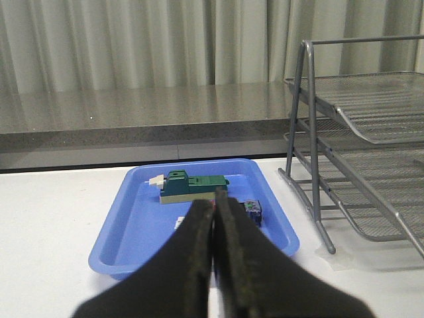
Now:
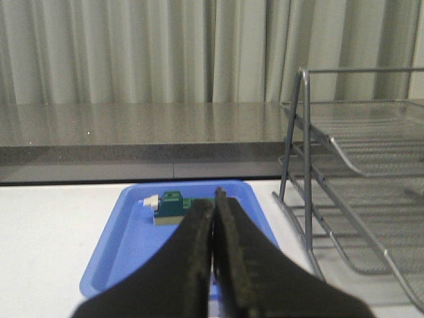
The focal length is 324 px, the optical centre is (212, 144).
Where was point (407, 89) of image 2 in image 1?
[413, 63]
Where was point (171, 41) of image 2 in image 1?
[171, 24]
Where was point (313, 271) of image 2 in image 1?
[321, 241]
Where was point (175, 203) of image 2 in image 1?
[181, 181]
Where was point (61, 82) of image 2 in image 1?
[62, 70]
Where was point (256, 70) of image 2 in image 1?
[258, 50]
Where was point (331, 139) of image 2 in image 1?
[337, 109]
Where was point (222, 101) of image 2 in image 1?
[225, 83]
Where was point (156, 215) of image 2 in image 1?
[162, 194]
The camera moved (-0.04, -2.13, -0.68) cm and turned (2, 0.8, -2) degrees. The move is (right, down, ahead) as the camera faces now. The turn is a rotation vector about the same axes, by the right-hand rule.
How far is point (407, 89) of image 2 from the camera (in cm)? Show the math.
In image 1: (413, 63)
Lens distortion: small
Corrected for the turn = (413, 63) rotated by (-2, -0.8, 2) degrees = (408, 82)
Shift in y = 82 − 89 = -7 px, too small to triangulate
Estimated depth ≈ 133.2 cm
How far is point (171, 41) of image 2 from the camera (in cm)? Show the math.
In image 1: (171, 24)
Lens distortion: small
Corrected for the turn = (171, 24) rotated by (-2, -0.8, 2) degrees = (171, 35)
Shift in y = 35 − 41 = -6 px, too small to triangulate
Estimated depth ≈ 123.4 cm
